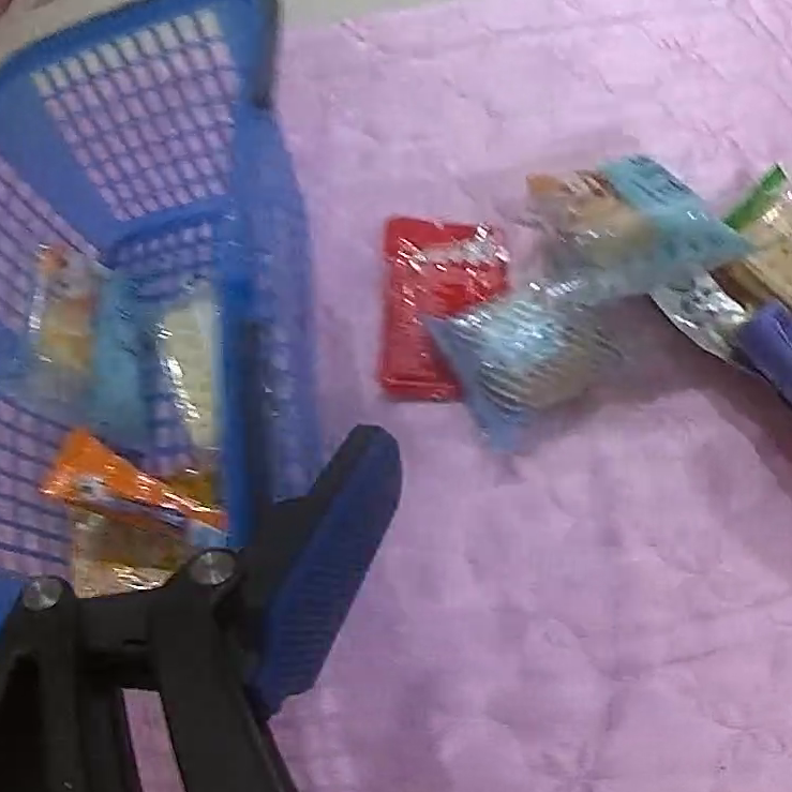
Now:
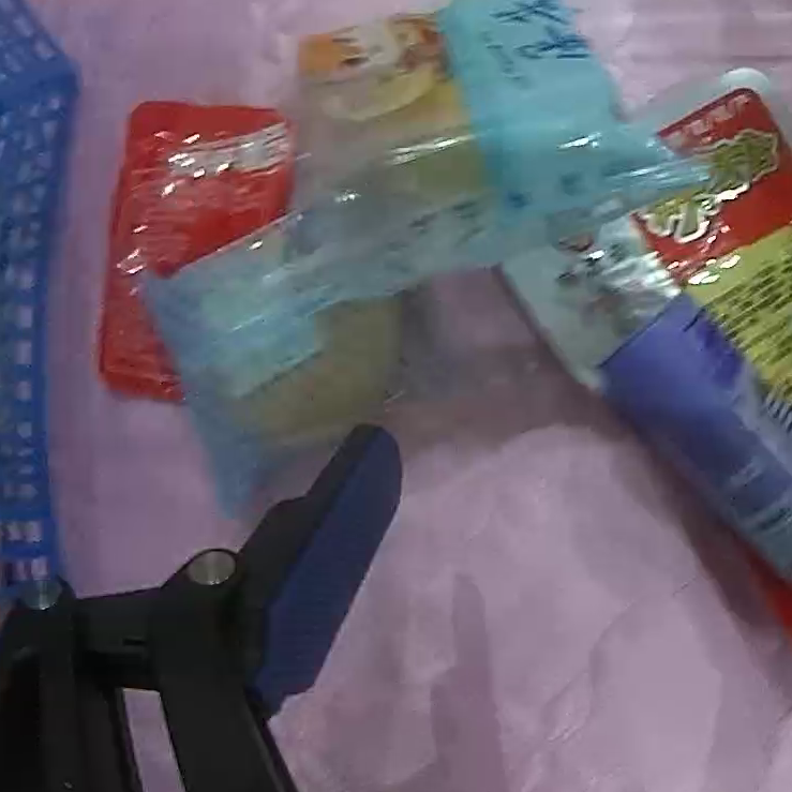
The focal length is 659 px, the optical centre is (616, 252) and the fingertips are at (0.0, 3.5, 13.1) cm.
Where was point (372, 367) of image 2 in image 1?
[588, 354]
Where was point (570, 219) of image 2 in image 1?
[691, 265]
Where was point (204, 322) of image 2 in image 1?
[485, 337]
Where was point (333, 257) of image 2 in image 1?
[562, 297]
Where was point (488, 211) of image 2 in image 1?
[656, 258]
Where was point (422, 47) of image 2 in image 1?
[601, 187]
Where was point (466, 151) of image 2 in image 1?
[643, 229]
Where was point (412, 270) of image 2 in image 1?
[613, 295]
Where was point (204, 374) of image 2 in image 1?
[488, 367]
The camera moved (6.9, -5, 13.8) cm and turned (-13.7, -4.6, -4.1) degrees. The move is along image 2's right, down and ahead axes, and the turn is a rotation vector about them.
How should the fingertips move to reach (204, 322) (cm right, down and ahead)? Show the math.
Same point in image 1: (485, 337)
Lens distortion: too large to triangulate
Depth ≈ 13.8 cm
Right of the camera ≈ -10.1 cm
Down from the camera ≈ 1.7 cm
From the fingertips = (right, down, depth) − fingertips = (-10.1, 1.7, 13.8) − (0.0, 3.5, 13.1) = (-10.1, -1.8, 0.7) cm
Would closing now pinch that exact spot? no
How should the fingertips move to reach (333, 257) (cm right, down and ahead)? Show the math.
Same point in image 1: (562, 297)
Lens distortion: too large to triangulate
Depth ≈ 14.6 cm
Right of the camera ≈ -6.7 cm
Down from the camera ≈ 0.1 cm
From the fingertips = (right, down, depth) − fingertips = (-6.7, 0.1, 14.6) − (0.0, 3.5, 13.1) = (-6.7, -3.4, 1.5) cm
Would closing now pinch that exact spot? no
